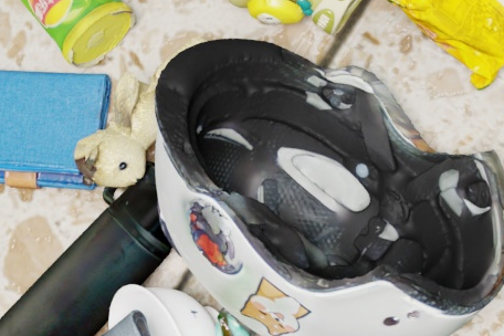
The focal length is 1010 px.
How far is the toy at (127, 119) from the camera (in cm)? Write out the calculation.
Endpoints: (161, 64), (120, 193)
Actual size: about 11.1 cm
Apparent size = sqrt((161 - 120)^2 + (193 - 64)^2) = 135 px
Distance from the camera = focal length * actual size / apparent size = 1010 * 11.1 / 135 = 83.0 cm
